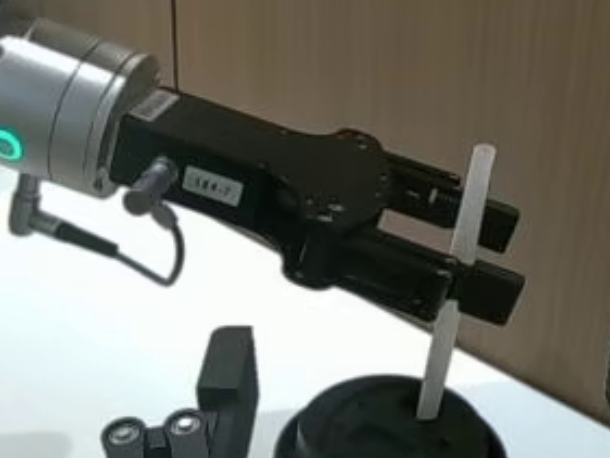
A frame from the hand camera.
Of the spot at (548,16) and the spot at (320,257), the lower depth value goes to the spot at (320,257).
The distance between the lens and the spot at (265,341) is 0.594 metres.
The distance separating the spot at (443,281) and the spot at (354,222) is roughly 0.037 metres.
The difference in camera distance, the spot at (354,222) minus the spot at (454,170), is -0.238 metres.
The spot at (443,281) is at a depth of 0.298 metres.
